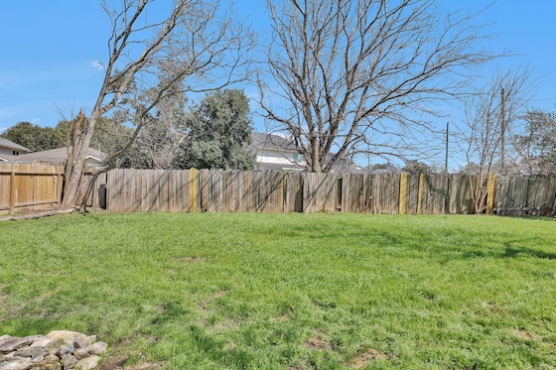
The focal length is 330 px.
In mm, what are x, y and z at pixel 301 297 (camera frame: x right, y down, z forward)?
(228, 1091, 3173)

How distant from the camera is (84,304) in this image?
3.07 metres

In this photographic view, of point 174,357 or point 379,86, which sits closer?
point 174,357

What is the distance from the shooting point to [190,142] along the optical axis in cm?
1658

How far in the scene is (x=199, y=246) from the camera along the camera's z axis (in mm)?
5294

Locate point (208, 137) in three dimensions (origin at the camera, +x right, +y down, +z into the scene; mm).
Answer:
(-3522, -2398, 16635)

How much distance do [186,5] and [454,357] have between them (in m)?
11.5

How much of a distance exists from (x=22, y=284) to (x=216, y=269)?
206 cm

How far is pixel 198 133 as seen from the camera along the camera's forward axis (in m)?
16.7

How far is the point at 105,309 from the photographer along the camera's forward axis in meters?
2.92

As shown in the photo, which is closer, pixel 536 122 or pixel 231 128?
pixel 536 122

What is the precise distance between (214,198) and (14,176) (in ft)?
16.8

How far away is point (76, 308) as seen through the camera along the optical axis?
298 cm

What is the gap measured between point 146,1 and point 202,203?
657cm

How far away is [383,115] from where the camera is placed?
10.7 meters

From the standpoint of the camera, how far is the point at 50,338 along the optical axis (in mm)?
2271

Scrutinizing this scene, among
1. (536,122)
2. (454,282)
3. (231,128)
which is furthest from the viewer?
(231,128)

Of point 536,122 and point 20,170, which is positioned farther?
point 536,122

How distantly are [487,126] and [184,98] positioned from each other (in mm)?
13802

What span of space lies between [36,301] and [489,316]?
410 centimetres

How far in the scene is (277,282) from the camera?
3.62m

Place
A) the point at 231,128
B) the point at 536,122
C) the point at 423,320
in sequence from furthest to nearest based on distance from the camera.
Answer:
the point at 231,128 > the point at 536,122 > the point at 423,320

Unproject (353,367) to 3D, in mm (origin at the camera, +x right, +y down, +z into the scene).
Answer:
(476, 1144, 2034)
